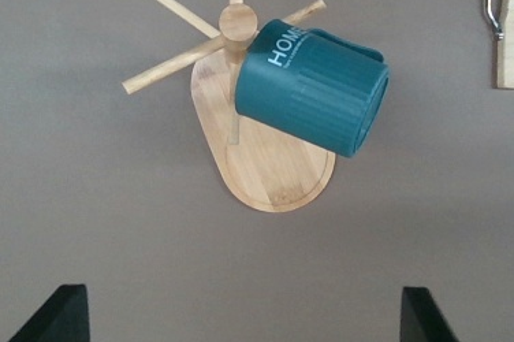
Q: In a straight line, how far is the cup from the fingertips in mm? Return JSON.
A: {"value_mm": 232}
